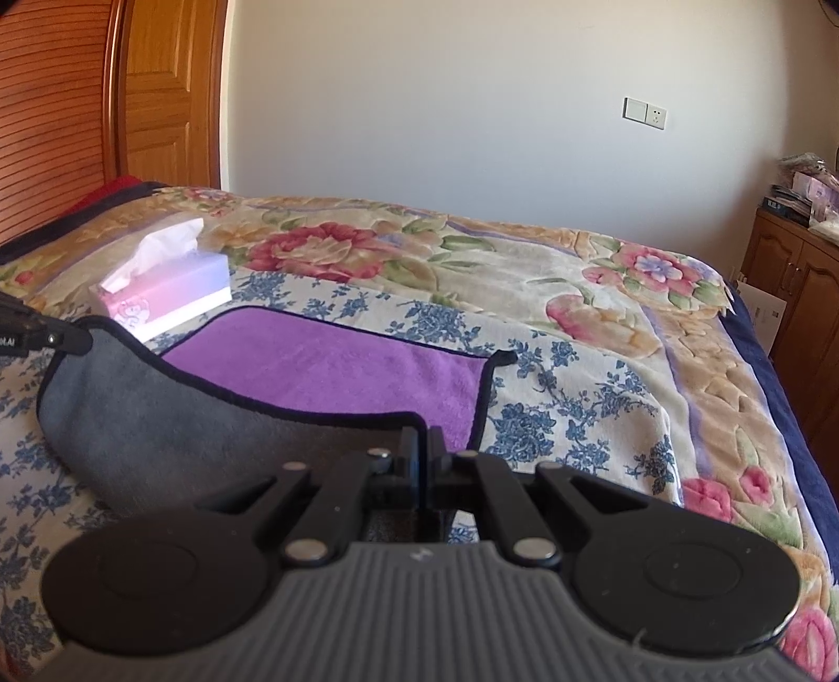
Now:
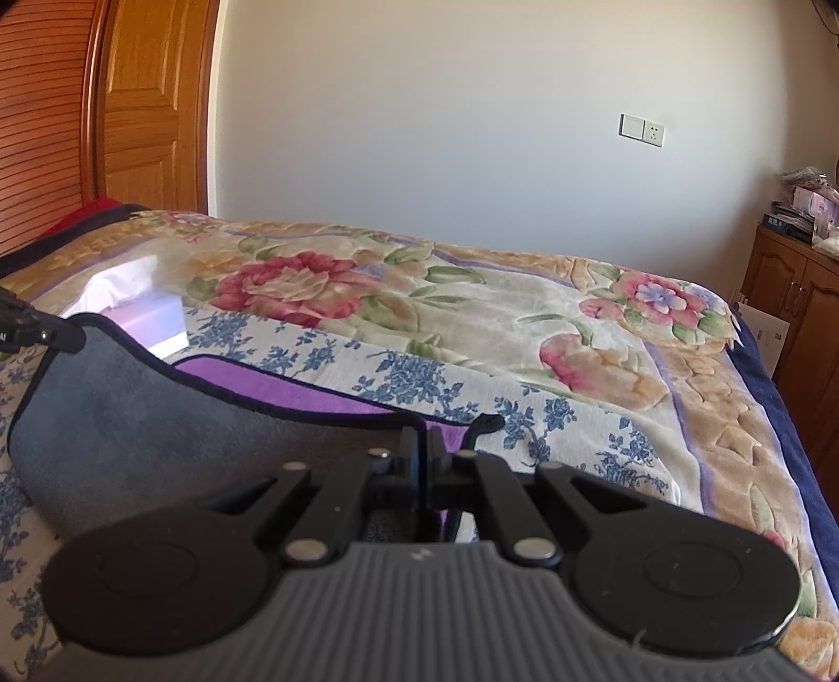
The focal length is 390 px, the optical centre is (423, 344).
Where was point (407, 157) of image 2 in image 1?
[417, 137]
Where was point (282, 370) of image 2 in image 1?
[322, 317]
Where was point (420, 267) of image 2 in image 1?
[436, 236]
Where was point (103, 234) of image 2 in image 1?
[127, 209]
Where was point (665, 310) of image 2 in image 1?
[661, 279]
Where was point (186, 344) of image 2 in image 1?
[230, 298]
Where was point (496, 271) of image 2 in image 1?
[505, 241]
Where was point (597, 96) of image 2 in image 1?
[601, 80]
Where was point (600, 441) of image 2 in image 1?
[598, 376]
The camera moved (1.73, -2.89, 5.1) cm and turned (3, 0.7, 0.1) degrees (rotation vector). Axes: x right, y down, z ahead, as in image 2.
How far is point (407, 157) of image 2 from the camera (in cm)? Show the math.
Match in image 1: (417, 137)
Lens distortion: too large to triangulate
Depth ≈ 127.8 cm
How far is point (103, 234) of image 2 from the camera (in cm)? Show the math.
Match in image 1: (127, 209)
Lens distortion: too large to triangulate
Depth ≈ 57.1 cm
